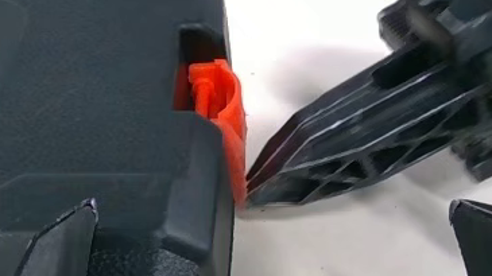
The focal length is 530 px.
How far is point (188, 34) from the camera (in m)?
0.15
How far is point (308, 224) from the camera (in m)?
0.18
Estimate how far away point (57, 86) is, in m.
0.13
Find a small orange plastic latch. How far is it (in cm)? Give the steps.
Pixel: (216, 89)
Opposite edges: (210, 62), (239, 203)
Size in the image = √((239 − 210)² + (203 − 62)²) = 144 px
Physical size ≈ 4.1 cm
Distance = focal length × physical size ÷ size in the image = 530 × 4.1 ÷ 144 = 15.1 cm
